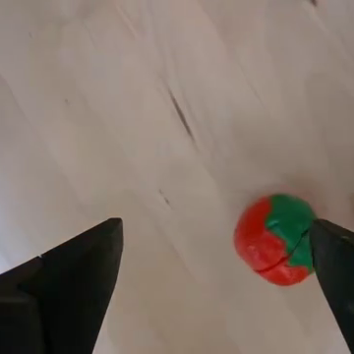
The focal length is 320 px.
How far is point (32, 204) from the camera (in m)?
0.23
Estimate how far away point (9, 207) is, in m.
0.24
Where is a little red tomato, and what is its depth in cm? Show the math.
Pixel: (273, 241)
Edges: (272, 282), (275, 194)
Span in pixels = √((275 − 272)² + (282 − 194)²) = 88 px
Actual span ≈ 4.2 cm
Distance = focal length × actual span / span in pixels = 320 × 4.2 / 88 = 15.3 cm
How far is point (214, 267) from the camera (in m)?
0.19
